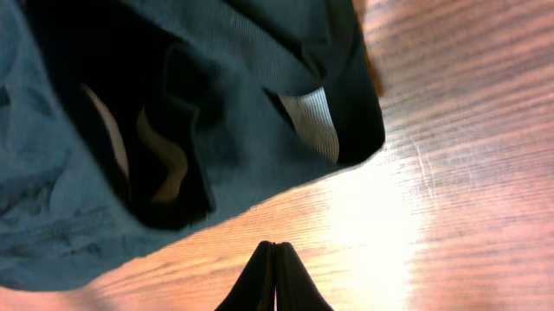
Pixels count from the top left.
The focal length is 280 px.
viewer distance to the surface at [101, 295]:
40.3 centimeters
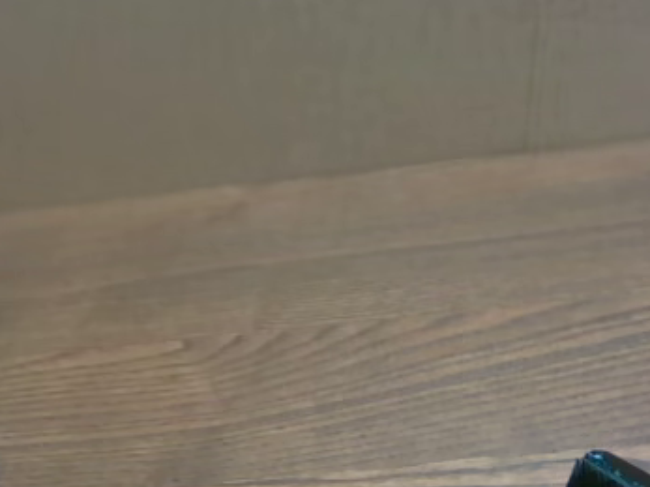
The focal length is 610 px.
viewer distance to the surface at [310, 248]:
49.4 centimeters
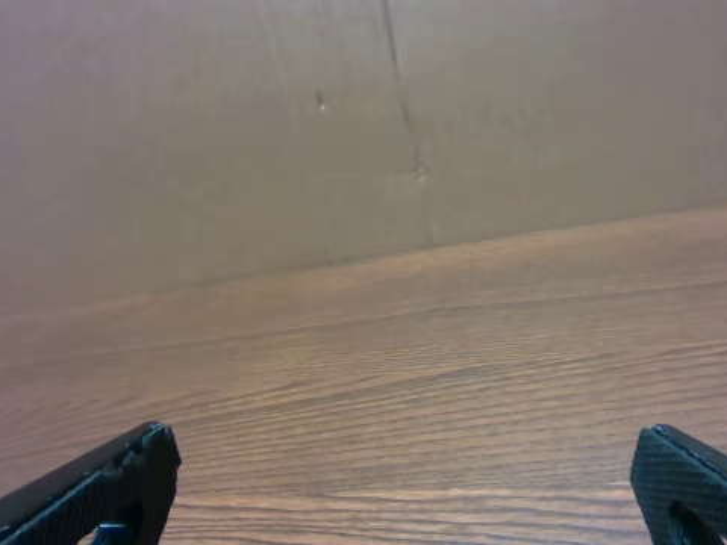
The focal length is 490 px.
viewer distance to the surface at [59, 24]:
62.9 centimeters
